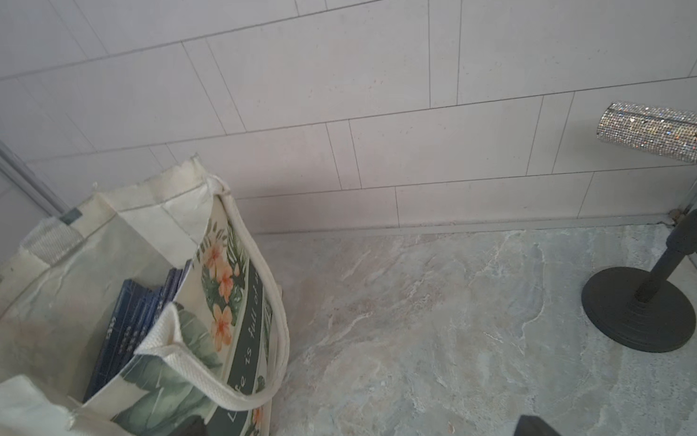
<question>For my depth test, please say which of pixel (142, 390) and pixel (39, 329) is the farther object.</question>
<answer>pixel (39, 329)</answer>
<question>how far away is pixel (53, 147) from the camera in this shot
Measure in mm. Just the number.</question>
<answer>625</answer>
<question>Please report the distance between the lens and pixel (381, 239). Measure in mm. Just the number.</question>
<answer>572</answer>
